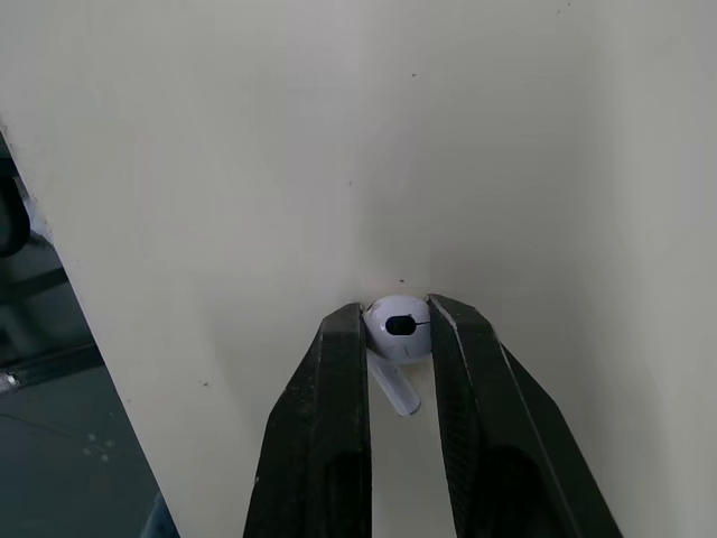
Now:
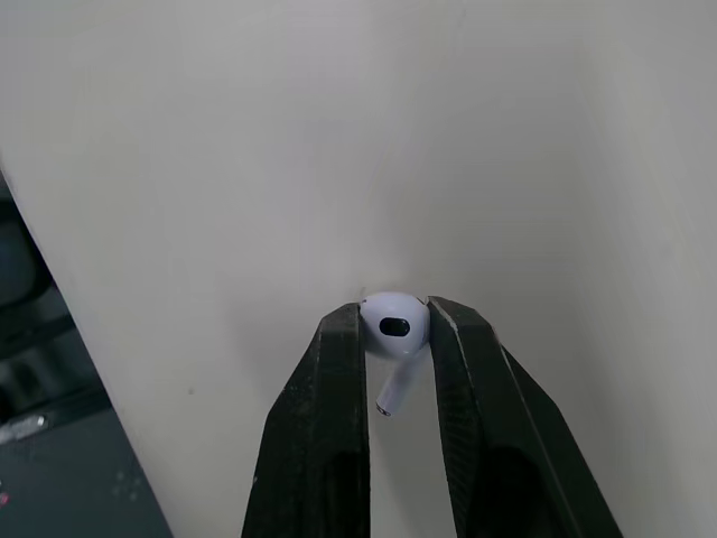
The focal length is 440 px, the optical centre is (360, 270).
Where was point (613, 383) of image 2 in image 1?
[639, 385]
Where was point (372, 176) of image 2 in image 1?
[403, 145]
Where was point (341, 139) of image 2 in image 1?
[371, 100]
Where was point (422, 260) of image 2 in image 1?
[452, 243]
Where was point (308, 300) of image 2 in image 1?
[322, 280]
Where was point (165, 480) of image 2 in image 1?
[155, 460]
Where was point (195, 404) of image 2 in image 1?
[190, 384]
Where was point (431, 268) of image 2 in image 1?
[461, 253]
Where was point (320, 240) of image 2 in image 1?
[340, 214]
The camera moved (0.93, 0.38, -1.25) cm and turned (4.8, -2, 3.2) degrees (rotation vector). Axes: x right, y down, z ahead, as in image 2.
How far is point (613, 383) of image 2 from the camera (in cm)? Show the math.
Same point in image 1: (639, 385)
Lens distortion: small
Corrected for the turn = (639, 385) rotated by (-4.8, 2, -3.2) degrees = (676, 411)
Disparity in x = 676 - 613 = 63 px
Pixels from centre = 676 - 360 = 316 px
Depth = (focal length * move right - pixels from centre * move ahead) / disparity = (440 * 0.93 - 316 * (-1.25)) / 63 = (409.2 - (-395)) / 63 = 804.2 / 63 = 12.8 cm
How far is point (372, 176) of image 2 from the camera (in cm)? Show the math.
Same point in image 1: (403, 145)
Lens distortion: small
Corrected for the turn = (403, 145) rotated by (-4.8, 2, -3.2) degrees = (412, 181)
Disparity in x = 412 - 372 = 40 px
Pixels from centre = 412 - 360 = 52 px
Depth = (focal length * move right - pixels from centre * move ahead) / disparity = (440 * 0.93 - 52 * (-1.25)) / 40 = (409.2 - (-65)) / 40 = 474.2 / 40 = 11.9 cm
